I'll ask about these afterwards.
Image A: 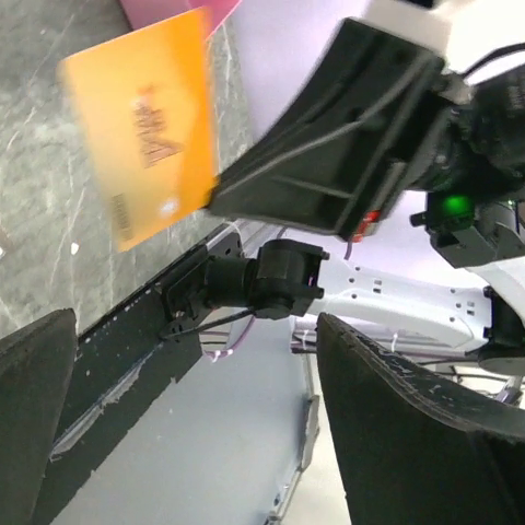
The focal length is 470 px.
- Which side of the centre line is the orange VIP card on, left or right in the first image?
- left
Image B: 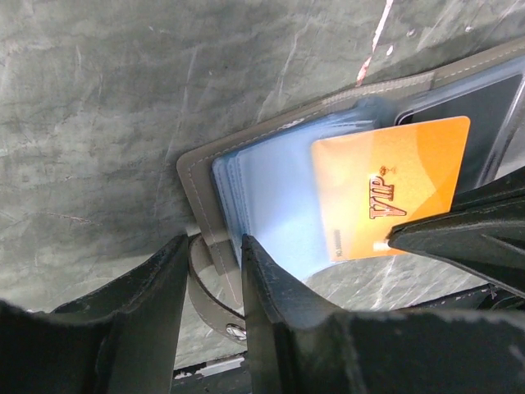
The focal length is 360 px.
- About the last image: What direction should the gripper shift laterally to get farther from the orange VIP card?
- left
